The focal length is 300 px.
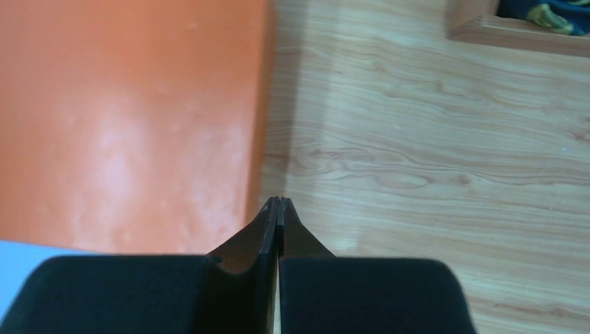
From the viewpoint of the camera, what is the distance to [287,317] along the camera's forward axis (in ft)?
0.10

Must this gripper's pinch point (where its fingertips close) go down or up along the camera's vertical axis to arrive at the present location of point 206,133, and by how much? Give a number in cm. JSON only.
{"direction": "up", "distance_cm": 3.7}

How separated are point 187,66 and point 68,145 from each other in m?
0.09

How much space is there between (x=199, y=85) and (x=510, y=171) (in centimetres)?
25.8

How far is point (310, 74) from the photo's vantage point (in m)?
0.24

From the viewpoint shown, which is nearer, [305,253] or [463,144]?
[305,253]

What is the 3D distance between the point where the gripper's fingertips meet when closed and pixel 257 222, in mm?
42

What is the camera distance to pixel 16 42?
7.08 inches

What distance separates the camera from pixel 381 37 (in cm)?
23.6

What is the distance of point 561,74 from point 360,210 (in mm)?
193

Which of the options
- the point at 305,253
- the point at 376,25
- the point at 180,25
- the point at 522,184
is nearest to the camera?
the point at 305,253

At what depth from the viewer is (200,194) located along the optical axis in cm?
17.2

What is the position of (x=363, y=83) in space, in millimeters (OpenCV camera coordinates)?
(58, -67, 244)

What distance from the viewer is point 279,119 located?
0.831ft

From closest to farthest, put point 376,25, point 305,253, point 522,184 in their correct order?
point 305,253 → point 376,25 → point 522,184

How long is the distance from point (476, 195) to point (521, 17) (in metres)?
0.14

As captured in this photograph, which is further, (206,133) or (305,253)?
(206,133)

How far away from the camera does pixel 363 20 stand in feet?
0.77

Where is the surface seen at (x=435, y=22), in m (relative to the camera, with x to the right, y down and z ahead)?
(0.112, -0.112, 0.232)

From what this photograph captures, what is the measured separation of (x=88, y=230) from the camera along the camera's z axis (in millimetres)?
193

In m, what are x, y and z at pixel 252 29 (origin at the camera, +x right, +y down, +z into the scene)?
(-0.022, -0.075, 0.164)

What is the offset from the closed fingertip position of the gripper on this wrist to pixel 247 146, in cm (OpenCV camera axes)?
(-1.9, -3.0, 1.5)

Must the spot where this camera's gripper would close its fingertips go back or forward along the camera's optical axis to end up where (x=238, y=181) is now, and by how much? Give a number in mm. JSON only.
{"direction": "forward", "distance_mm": 19}

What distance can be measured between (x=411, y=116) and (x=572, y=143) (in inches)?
5.35

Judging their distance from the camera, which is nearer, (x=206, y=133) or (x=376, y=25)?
(x=206, y=133)

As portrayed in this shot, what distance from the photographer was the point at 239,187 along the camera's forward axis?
0.552 feet

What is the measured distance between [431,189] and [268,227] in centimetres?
20.3
